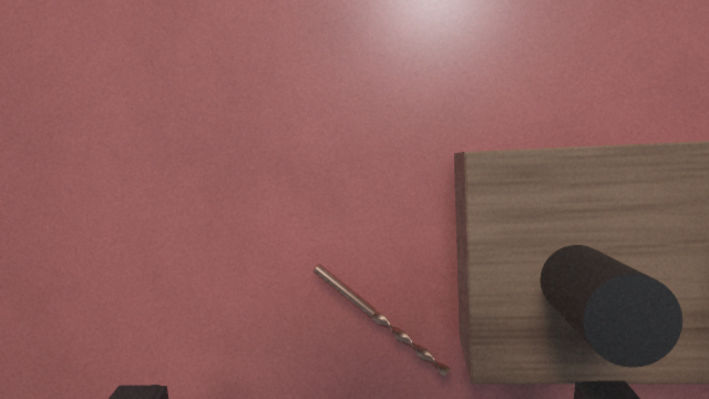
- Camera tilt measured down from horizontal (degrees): 83
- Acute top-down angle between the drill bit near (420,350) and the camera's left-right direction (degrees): 38
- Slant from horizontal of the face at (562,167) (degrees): 0
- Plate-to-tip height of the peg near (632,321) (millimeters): 34
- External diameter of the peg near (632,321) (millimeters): 17
